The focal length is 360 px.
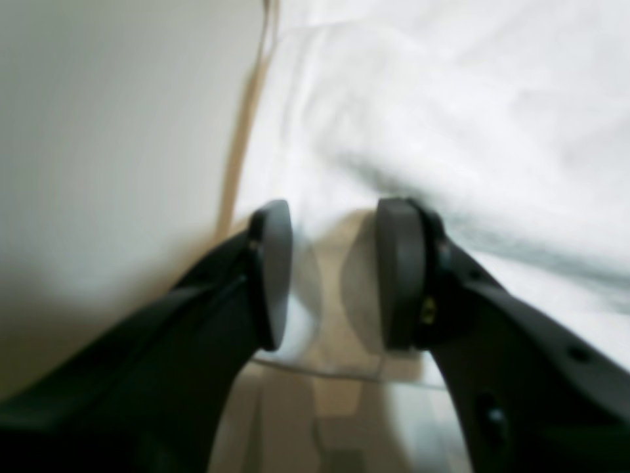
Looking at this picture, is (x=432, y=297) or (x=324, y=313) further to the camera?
(x=324, y=313)

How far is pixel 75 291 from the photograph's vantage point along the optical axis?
0.485ft

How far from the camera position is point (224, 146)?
0.15m

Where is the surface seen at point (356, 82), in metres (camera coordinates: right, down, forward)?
(0.017, -0.061, 0.141)

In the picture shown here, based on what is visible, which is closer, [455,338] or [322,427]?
[455,338]

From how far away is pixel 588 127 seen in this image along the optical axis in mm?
129

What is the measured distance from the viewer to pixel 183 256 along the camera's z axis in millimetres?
146

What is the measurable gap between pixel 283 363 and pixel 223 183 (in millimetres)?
75

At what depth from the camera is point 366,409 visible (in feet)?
0.43

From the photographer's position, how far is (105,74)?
0.15 metres

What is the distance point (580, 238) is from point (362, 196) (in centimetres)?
7.9

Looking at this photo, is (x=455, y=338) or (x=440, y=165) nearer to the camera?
(x=455, y=338)

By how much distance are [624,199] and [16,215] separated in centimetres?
23.9

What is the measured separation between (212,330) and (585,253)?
0.12m

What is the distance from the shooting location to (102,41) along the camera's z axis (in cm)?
15.6

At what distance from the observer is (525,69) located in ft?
0.46

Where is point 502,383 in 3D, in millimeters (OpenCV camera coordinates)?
(37, 29, 66)

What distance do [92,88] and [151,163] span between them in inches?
1.64

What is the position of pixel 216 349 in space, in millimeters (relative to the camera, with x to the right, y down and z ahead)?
(-22, 25, 81)

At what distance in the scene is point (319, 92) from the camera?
0.473ft

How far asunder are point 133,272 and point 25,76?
0.320 feet
